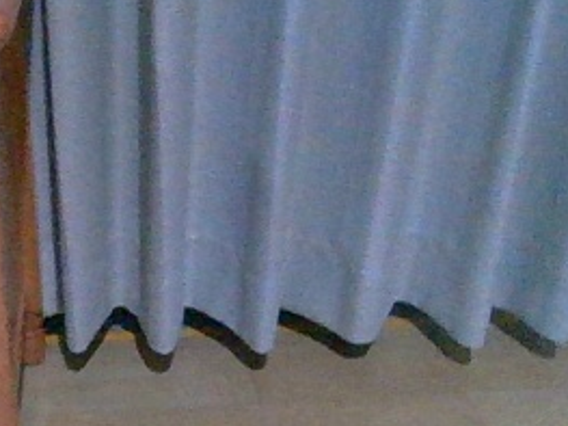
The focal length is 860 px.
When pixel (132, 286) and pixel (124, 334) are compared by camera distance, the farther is pixel (124, 334).
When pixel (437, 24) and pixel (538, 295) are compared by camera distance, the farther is pixel (538, 295).
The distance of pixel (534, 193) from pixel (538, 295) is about 122 mm.
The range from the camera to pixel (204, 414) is 993 mm.
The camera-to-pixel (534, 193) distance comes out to 1002 mm.
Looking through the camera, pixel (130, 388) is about 1025 mm away.
